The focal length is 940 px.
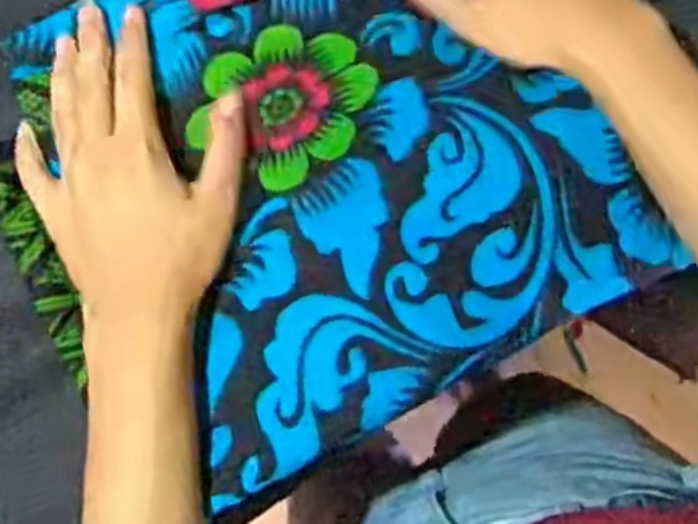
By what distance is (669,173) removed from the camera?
0.428 metres

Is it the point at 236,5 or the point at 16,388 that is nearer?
the point at 236,5

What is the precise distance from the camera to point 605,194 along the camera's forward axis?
1.520ft

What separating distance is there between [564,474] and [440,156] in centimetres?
20.3

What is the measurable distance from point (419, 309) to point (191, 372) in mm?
110

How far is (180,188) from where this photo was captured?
0.453 meters

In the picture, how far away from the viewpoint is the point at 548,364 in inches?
51.41

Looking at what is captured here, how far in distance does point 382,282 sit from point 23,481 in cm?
23.5

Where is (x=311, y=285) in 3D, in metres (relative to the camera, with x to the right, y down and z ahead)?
(-0.018, 0.011, 0.454)

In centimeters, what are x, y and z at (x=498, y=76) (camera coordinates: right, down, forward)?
(7.6, -9.4, 46.8)

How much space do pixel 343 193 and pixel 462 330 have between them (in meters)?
0.089

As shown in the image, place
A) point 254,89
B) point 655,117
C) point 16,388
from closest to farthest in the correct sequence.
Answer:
point 655,117, point 254,89, point 16,388

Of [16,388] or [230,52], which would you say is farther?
[16,388]

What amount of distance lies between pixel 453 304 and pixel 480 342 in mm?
22

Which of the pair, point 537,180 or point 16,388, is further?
point 16,388

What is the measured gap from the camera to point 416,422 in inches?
48.34

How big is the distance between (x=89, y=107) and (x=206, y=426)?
16.2cm

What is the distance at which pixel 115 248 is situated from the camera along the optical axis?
1.456 ft

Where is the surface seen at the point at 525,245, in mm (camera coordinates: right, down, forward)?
(85, -8, 450)

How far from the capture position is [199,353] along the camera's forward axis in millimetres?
454

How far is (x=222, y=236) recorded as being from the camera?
1.482 feet

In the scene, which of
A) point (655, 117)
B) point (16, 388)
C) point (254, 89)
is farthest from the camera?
point (16, 388)

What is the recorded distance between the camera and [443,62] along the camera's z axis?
1.551ft
